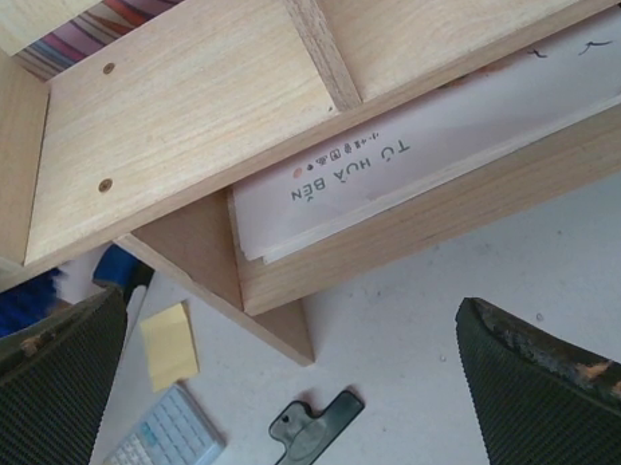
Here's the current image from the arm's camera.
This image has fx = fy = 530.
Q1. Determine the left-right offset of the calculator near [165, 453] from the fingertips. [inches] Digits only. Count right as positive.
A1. -4.4

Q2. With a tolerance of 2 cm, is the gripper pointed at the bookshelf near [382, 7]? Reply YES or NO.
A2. NO.

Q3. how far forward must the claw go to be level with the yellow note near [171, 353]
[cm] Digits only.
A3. 16.4

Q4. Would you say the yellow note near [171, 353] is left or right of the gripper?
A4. left

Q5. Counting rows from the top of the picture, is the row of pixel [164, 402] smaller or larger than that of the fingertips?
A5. Larger.

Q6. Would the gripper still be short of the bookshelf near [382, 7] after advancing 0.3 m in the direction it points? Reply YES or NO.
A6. NO.

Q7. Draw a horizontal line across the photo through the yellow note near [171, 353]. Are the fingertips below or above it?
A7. Above.

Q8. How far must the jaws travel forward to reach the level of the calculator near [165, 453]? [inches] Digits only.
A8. 2.7

